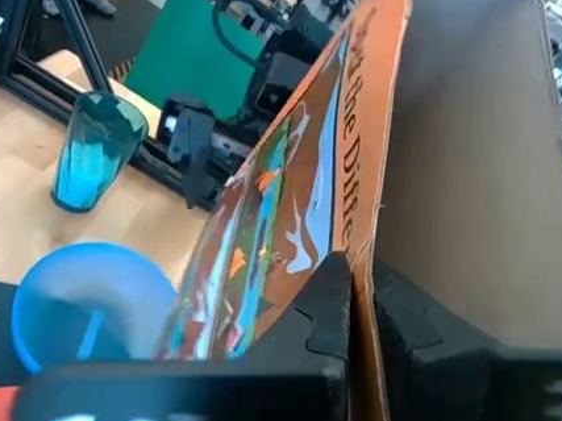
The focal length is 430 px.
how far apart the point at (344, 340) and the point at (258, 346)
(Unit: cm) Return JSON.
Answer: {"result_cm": 1.3}
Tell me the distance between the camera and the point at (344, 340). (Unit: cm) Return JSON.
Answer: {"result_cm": 6.3}
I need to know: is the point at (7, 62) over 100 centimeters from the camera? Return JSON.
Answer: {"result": false}
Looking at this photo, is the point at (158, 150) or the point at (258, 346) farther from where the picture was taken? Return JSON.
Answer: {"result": "point at (158, 150)"}
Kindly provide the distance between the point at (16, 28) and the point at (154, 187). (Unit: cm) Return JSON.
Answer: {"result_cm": 30.0}
